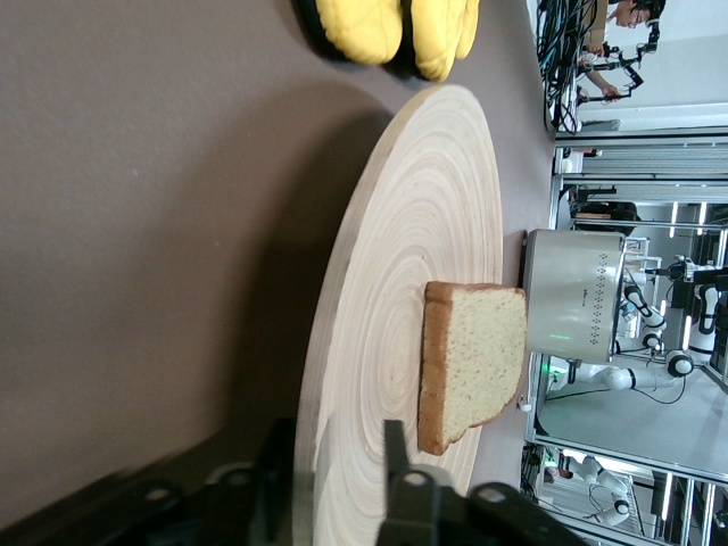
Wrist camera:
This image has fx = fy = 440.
[request] What distance separates the bread seen at x=472, y=358 from the camera? No need to be exact.
[reply] Roughly 32 cm from the viewpoint.
[request] Which has the larger distance to the camera, the plate seen at x=421, y=205 or the toaster seen at x=569, y=296?
[reply] I'd go with the toaster.
[request] camera distance: point x=477, y=305 less than point x=99, y=193? Reply YES or NO.
[reply] NO
[request] Given point x=305, y=112 and point x=516, y=312, return the one farther from the camera.
[reply] Point x=516, y=312 is the more distant one.
[request] How far into the scene is point x=23, y=104, counting from the camera? No need to be exact.
[reply] 9 cm.
